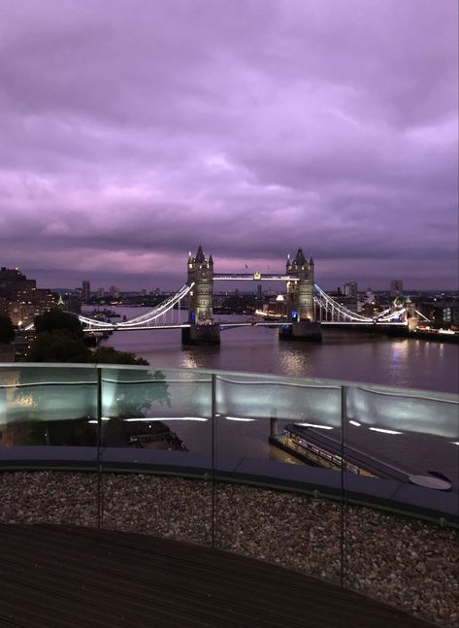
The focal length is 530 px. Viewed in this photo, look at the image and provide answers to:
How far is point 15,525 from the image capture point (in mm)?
2588

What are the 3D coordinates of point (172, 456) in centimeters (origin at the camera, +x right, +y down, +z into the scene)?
(-35, 87, 323)

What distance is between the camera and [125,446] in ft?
10.7

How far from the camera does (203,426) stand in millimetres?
2904

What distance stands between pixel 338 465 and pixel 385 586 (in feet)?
2.03

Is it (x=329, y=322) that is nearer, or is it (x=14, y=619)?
(x=14, y=619)

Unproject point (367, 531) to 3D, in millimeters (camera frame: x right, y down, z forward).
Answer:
(668, 1054, 2580)

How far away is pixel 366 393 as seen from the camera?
2439 mm

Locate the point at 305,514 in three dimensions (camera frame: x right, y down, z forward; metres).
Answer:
(0.39, 1.04, 2.74)

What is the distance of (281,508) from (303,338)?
52.1 m

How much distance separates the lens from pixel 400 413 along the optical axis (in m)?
2.31

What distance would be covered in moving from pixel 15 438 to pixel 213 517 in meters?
1.42

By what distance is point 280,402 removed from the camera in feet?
8.84

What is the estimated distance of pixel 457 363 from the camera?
3538cm

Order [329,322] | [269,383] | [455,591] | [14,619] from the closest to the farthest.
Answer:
[14,619], [455,591], [269,383], [329,322]

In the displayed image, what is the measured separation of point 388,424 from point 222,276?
6510cm

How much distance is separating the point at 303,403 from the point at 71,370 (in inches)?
53.7

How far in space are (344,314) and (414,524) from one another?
63051 mm

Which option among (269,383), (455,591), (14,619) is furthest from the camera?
(269,383)

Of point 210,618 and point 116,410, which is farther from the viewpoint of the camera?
point 116,410

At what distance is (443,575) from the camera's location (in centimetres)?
228

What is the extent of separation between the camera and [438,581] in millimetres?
2234

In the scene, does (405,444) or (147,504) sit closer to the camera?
(405,444)
